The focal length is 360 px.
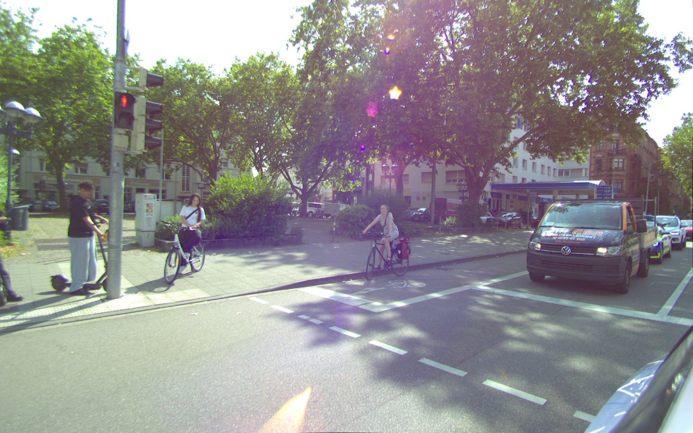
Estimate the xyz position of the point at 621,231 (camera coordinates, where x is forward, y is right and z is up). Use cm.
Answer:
(741, 578, -38)

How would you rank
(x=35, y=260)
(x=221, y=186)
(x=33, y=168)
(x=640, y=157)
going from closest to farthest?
(x=35, y=260), (x=221, y=186), (x=33, y=168), (x=640, y=157)

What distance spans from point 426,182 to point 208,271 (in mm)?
46374

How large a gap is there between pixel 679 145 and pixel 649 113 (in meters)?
54.8

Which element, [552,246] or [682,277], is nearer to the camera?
[552,246]

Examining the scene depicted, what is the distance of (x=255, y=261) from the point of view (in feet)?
30.9

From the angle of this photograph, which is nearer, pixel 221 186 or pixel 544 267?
pixel 544 267

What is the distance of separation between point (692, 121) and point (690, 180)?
10.5 meters

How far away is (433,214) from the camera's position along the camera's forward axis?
3201cm

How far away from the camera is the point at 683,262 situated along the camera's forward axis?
40.1ft

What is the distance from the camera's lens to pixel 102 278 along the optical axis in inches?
239

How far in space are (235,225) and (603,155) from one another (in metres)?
72.0

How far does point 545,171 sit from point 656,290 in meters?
61.8

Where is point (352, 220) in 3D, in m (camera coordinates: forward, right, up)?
(16.25, 0.47, -0.36)

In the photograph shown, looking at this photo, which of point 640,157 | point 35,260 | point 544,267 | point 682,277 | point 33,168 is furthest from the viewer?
point 640,157

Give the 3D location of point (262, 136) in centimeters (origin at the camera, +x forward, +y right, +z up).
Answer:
(3819, -843, 773)

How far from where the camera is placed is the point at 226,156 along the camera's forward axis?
181 ft

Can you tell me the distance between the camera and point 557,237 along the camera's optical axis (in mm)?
7751

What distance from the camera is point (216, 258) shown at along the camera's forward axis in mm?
9515

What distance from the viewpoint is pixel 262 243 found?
40.3ft

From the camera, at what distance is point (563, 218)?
9329 mm

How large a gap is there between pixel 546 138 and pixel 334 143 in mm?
19029
